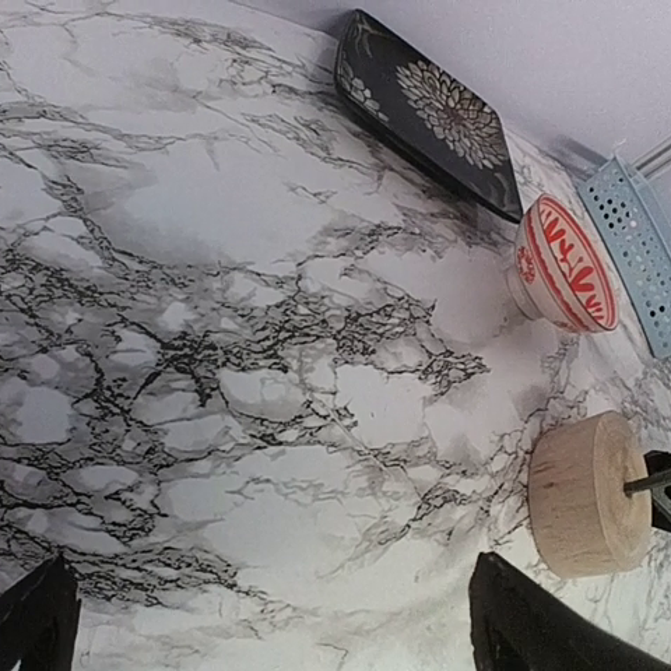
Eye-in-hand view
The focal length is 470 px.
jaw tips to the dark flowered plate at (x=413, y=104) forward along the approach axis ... 35.7 cm.
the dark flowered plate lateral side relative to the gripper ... Right.
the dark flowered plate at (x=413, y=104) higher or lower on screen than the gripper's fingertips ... Higher.
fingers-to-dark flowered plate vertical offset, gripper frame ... Up 12.7 cm.
